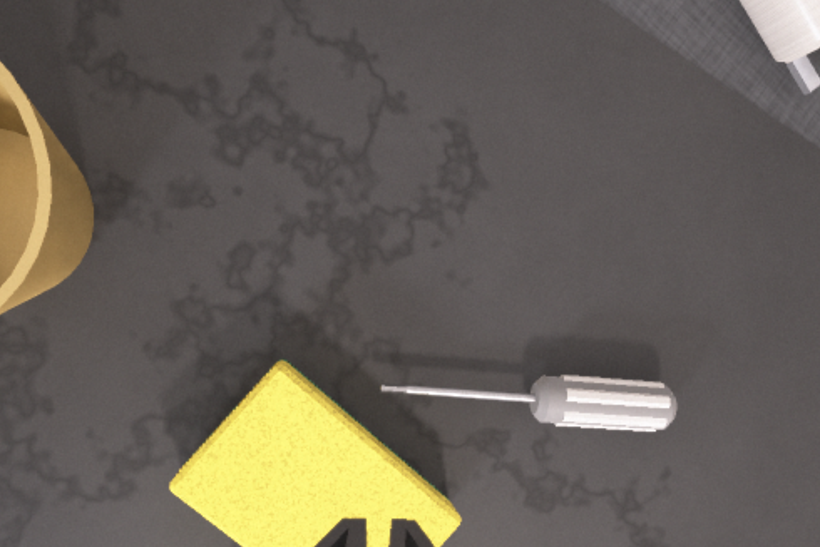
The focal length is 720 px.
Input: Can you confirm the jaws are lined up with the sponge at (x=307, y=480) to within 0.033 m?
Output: No
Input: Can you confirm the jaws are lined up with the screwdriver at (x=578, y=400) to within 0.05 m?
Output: No
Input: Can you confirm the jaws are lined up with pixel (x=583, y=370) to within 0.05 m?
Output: No
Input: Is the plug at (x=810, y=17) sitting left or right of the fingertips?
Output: right
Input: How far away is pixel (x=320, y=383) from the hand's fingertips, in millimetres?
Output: Looks like 146 mm.
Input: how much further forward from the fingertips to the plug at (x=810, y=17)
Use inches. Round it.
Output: The plug at (x=810, y=17): 7 in.
